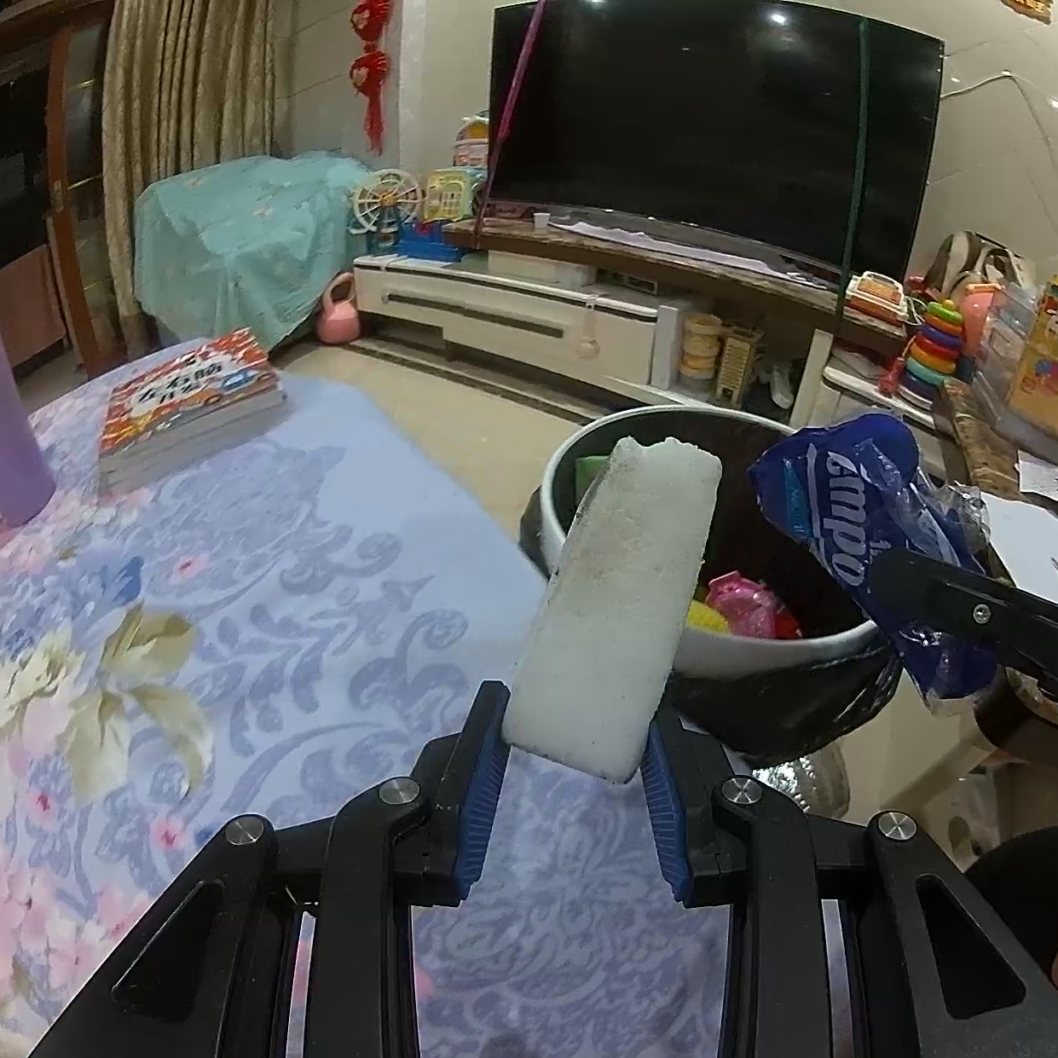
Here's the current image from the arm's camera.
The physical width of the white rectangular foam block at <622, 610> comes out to 29 mm.
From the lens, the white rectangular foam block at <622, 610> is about 103 mm away.
